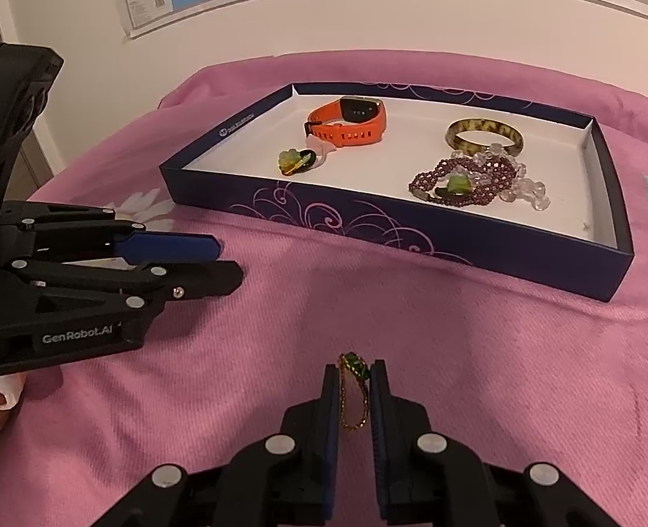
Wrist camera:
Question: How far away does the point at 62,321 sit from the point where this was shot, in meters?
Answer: 0.091

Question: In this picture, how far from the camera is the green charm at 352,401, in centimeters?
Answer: 12.5

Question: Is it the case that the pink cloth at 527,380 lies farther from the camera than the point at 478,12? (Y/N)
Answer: N

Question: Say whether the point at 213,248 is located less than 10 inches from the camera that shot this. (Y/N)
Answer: Y

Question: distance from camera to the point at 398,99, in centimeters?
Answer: 31.0

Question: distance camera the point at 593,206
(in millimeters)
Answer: 188

